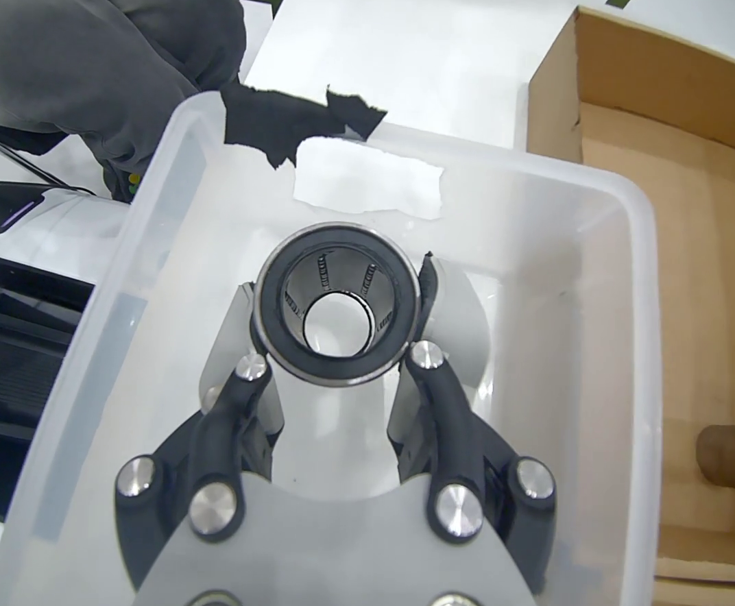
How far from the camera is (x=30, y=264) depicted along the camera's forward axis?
1.349 ft

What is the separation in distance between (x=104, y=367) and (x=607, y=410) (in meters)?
0.184

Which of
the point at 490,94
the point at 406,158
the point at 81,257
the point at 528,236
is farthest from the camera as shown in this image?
the point at 81,257

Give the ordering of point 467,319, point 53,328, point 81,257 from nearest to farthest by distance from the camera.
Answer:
1. point 467,319
2. point 81,257
3. point 53,328

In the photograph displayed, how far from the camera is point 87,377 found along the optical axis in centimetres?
10.1

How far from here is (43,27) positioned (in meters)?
0.263

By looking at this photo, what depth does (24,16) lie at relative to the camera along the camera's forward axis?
250 millimetres

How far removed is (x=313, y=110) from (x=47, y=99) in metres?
0.386

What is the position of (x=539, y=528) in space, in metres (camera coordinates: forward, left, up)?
(0.066, -0.034, -0.045)

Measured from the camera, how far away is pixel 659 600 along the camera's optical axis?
0.179 meters

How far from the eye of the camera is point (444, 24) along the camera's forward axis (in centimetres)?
28.2

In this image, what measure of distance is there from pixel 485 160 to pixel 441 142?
20 mm

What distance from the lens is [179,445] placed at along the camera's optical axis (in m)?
0.078

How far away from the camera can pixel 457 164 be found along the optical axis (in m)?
0.136

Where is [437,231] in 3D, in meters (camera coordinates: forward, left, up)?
(0.188, -0.039, 0.041)

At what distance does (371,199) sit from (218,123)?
80 millimetres

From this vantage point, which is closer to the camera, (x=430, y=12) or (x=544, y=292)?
(x=544, y=292)

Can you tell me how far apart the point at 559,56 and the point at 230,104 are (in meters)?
0.233

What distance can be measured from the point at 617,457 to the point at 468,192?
118mm

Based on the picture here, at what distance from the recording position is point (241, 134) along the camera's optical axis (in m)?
0.140

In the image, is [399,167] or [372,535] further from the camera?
[399,167]

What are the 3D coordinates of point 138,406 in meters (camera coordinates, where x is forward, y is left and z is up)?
(0.182, 0.132, -0.060)

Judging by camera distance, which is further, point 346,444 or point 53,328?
point 53,328
